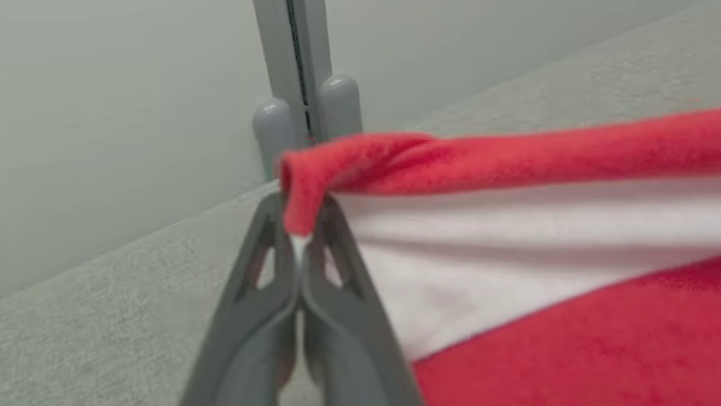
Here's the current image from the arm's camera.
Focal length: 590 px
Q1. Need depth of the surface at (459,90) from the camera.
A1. 631 millimetres

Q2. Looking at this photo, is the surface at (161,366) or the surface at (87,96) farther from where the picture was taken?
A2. The surface at (87,96)

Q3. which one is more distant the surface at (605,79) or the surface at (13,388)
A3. The surface at (605,79)

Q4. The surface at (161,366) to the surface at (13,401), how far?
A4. 53 millimetres

